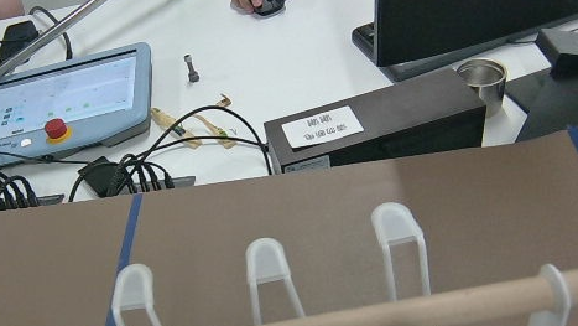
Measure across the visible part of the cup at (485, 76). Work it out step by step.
Actual size: about 6.1 cm
Opposite edges: (474, 60), (502, 101)
Size in the image = sqrt((502 - 474)^2 + (101 - 60)^2) = 50 px
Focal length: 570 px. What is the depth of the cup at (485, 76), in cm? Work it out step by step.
Distance from the camera = focal length * actual size / size in the image = 570 * 6.1 / 50 = 69.5 cm
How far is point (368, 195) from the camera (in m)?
0.504
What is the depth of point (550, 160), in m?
0.485
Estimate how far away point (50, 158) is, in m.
0.795
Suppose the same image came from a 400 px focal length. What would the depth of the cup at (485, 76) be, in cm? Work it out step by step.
Distance from the camera = focal length * actual size / size in the image = 400 * 6.1 / 50 = 48.8 cm
